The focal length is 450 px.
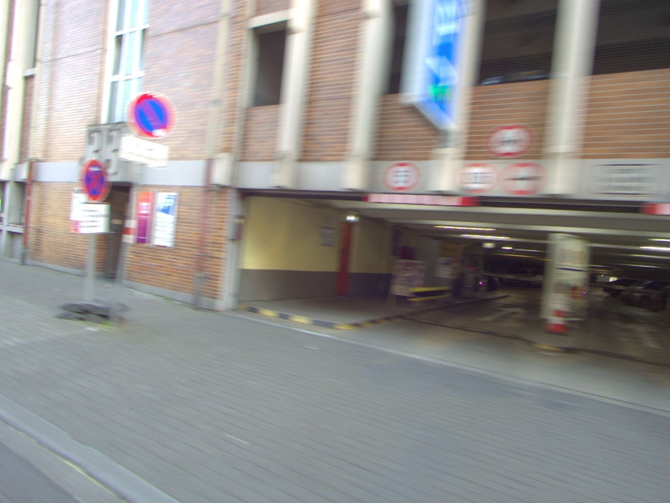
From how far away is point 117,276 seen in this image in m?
10.4

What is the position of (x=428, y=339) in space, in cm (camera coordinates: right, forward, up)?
(155, 743, -141)

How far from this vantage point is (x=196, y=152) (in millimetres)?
8302

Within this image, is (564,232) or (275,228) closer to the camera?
(275,228)

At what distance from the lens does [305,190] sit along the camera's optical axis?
282 inches

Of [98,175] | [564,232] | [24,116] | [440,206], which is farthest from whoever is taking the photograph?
[24,116]

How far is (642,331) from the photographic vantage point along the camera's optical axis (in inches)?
495

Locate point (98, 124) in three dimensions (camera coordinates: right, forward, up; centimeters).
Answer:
(-535, 996, 275)

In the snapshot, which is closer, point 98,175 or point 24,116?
point 98,175

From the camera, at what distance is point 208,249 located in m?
8.02

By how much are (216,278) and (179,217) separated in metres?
1.46

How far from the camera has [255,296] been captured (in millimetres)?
9009

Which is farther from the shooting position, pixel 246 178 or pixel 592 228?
pixel 592 228

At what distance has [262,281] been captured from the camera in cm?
921

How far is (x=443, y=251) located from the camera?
17421mm

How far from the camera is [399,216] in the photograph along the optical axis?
10569 mm

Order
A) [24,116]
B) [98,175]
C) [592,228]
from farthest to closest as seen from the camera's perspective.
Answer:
[24,116], [592,228], [98,175]

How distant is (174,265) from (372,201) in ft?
13.8

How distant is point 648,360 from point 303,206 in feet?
23.0

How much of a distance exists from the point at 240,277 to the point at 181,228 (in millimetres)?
1432

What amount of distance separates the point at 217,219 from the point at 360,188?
2893mm

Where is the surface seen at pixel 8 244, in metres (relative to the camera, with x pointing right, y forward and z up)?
(-8.95, 11.95, 0.20)

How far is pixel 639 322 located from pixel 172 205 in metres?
15.2
